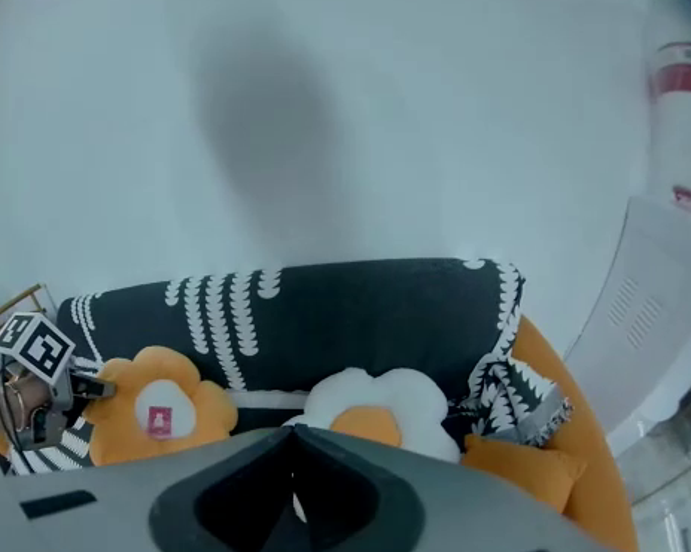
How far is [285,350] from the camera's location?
424 mm

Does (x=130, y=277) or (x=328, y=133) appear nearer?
(x=328, y=133)

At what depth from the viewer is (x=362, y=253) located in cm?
43.7

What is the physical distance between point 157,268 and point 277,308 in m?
0.361

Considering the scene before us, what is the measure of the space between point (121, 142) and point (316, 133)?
42.5 centimetres

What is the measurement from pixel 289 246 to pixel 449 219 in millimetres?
299

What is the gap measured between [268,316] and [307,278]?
107 mm

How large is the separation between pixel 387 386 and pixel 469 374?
172 mm

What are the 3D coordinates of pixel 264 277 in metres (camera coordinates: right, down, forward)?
(-0.159, 0.000, 0.426)

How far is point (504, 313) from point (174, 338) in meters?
0.721

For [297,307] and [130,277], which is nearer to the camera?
[297,307]

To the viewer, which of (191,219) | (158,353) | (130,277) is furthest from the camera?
(130,277)

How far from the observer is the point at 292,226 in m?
0.417

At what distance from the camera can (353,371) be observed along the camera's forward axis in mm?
419

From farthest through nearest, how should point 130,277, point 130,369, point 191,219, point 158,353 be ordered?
point 130,277, point 191,219, point 158,353, point 130,369

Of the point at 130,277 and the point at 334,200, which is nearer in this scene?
the point at 334,200

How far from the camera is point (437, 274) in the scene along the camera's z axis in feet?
1.317

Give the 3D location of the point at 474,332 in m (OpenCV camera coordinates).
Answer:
(0.243, 0.097, 0.396)

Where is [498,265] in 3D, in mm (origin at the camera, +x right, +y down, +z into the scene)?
(286, -27, 401)

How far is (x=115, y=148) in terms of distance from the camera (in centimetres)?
31.7

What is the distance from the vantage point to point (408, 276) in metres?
0.405

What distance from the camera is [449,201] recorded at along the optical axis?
391 mm

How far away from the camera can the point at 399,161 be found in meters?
0.365
